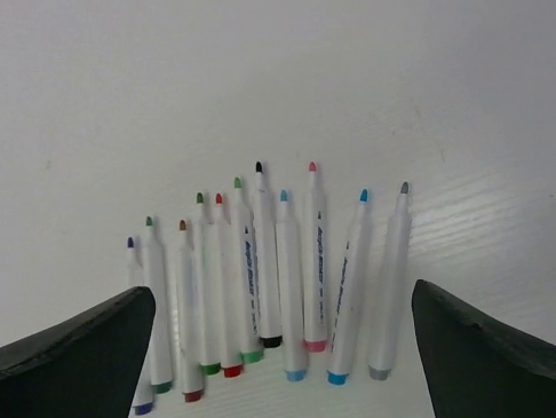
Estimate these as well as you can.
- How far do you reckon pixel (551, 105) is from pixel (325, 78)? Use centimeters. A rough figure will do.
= 13
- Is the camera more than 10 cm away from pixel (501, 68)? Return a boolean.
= true
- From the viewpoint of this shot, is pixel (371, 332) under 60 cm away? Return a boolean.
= true
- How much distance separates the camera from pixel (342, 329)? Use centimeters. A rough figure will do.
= 26
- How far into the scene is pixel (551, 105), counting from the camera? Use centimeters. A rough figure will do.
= 25
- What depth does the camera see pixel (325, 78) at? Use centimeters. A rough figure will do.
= 28
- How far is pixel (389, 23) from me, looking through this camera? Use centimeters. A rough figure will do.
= 28
